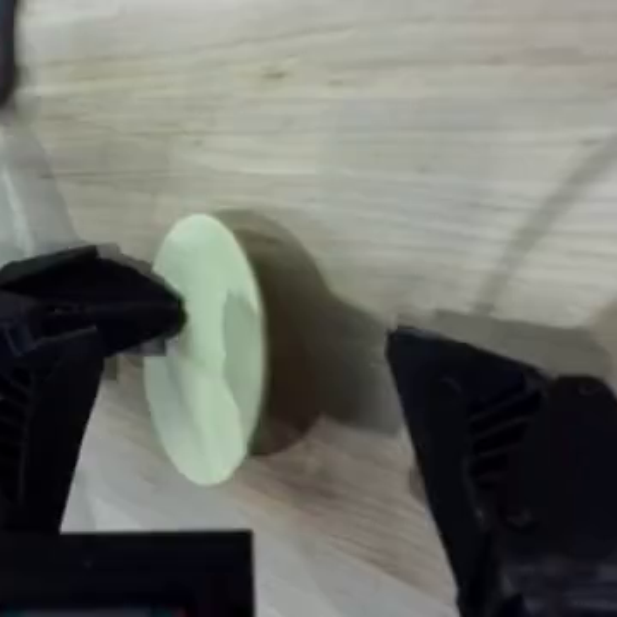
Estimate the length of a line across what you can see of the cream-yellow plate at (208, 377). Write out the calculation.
True size ≈ 11.2 cm
Edge pixels: (205, 216), (205, 484)
Size in the image = 484 - 216 = 268 px
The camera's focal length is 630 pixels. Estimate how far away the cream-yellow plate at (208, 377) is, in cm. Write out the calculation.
Distance = focal length · true size / size in the image = 630 · 11.2 / 268 = 26.3 cm
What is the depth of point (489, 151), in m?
0.206
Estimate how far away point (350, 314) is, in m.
0.247
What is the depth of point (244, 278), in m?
0.244
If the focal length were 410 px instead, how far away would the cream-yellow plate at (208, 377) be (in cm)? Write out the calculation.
Distance = focal length · true size / size in the image = 410 · 11.2 / 268 = 17.1 cm
